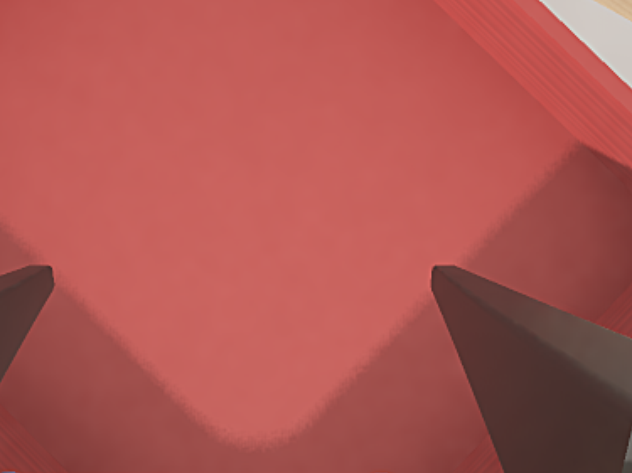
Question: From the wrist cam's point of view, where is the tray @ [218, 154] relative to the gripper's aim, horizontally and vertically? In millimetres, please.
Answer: left 12 mm, up 11 mm

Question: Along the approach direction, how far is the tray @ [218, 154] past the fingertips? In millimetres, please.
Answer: 77 mm

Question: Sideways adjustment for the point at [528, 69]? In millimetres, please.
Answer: right 91 mm

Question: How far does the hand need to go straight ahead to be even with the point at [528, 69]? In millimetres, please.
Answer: 79 mm

